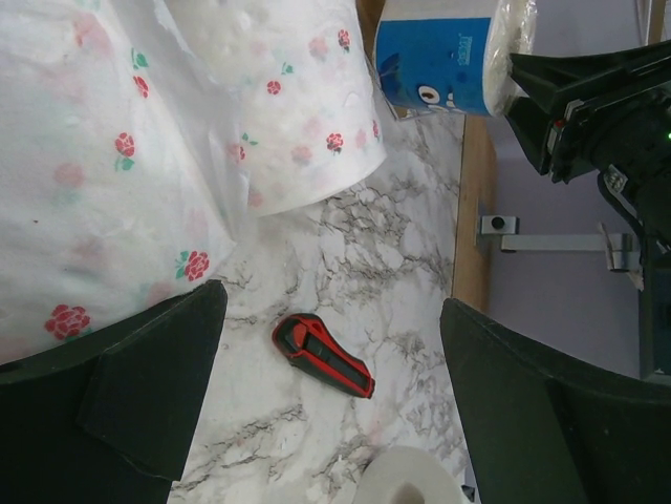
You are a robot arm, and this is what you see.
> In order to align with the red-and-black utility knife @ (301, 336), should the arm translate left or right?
Left!
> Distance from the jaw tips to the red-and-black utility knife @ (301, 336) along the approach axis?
The red-and-black utility knife @ (301, 336) is 7.0 cm ahead.
